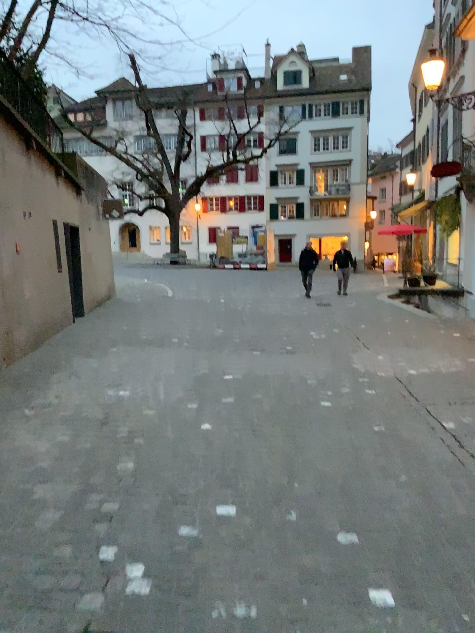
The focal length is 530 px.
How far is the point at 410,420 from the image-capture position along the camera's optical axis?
14.3 feet

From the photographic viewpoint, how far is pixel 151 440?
149 inches

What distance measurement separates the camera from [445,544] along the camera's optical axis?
249 cm

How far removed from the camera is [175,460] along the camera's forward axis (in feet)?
11.3

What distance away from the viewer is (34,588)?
2.10m

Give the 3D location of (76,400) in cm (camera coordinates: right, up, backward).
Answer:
(-144, -82, -474)

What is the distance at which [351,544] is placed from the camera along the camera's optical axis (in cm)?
247

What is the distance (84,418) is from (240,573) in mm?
2401

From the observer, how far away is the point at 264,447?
3.69 metres

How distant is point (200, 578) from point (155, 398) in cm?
276

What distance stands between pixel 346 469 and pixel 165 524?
127cm

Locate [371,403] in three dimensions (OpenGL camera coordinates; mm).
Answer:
(1232, -856, -4805)

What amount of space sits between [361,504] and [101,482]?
58.6 inches

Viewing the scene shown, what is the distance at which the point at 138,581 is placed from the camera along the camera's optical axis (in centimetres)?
215

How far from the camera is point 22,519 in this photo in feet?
8.69

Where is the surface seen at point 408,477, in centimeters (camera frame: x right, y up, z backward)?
(106, -103, -323)
